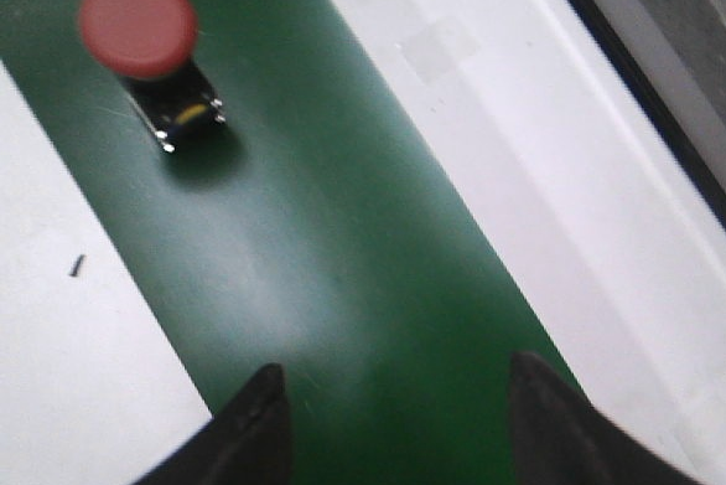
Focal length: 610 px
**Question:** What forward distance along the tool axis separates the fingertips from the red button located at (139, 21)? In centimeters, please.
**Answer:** about 9.2 centimeters

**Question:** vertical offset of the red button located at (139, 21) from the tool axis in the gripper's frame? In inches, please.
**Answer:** up by 2.7 inches

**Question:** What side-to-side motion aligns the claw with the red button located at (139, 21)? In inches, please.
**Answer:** left by 3.0 inches

